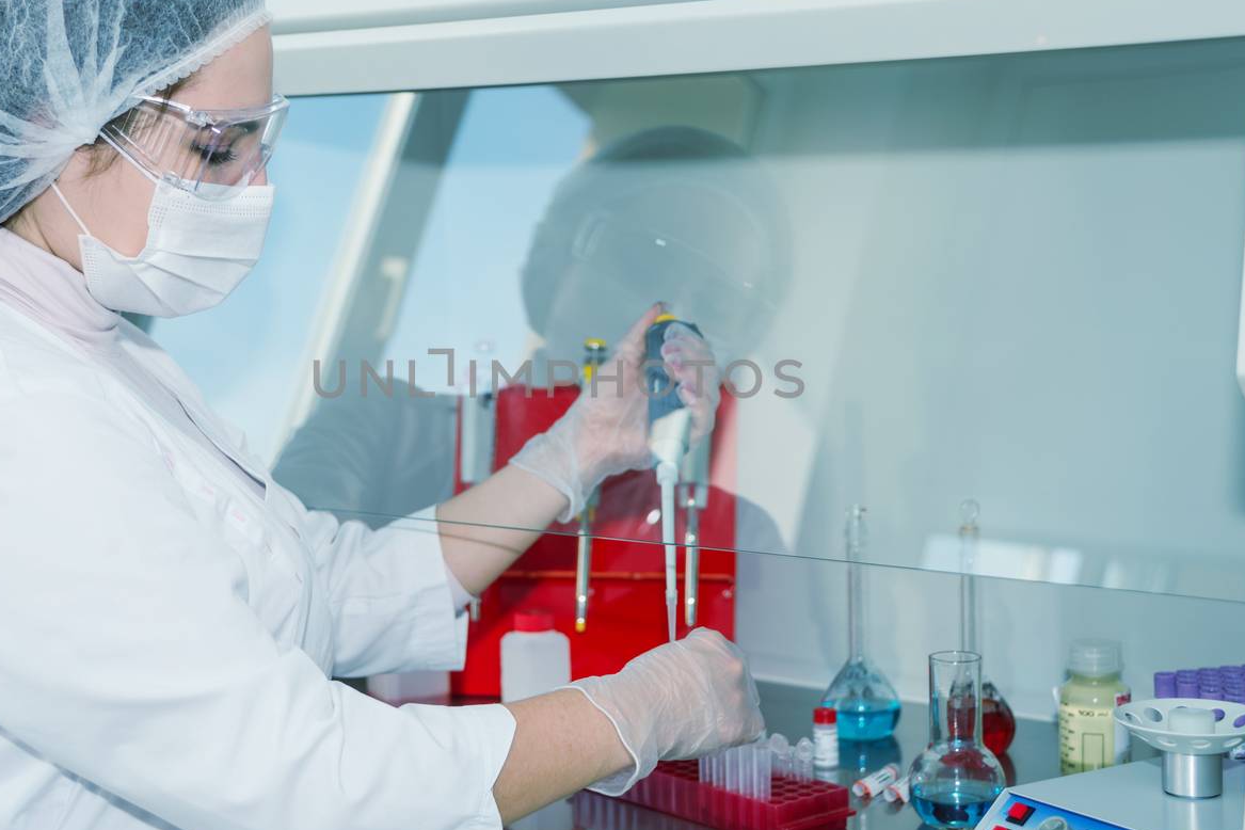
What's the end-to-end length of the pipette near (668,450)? ~0.9 feet
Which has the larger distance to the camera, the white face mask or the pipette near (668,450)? the pipette
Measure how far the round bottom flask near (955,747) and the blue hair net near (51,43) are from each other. ~2.6 feet
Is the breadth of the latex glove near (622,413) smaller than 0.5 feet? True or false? true
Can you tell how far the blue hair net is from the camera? ~4.0 feet
